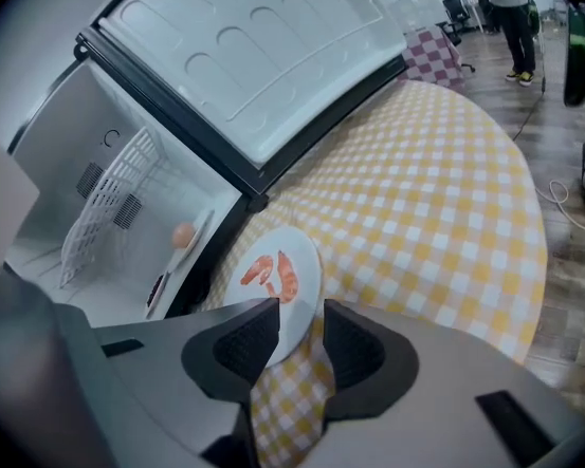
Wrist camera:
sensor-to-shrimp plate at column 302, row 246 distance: 160 millimeters
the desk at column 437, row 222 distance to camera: 87 millimeters
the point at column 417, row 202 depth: 103 millimeters
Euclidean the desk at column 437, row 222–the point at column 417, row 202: 24 millimeters
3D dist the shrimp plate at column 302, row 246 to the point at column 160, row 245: 427 millimeters
